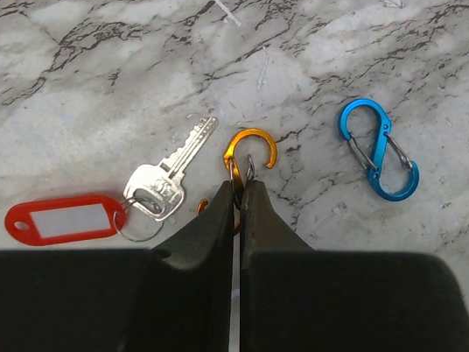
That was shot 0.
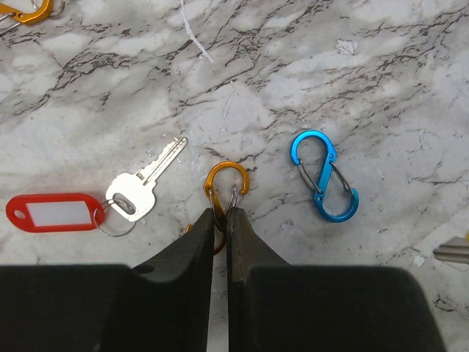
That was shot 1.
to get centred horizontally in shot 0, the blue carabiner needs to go left.
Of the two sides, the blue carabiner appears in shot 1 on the right.
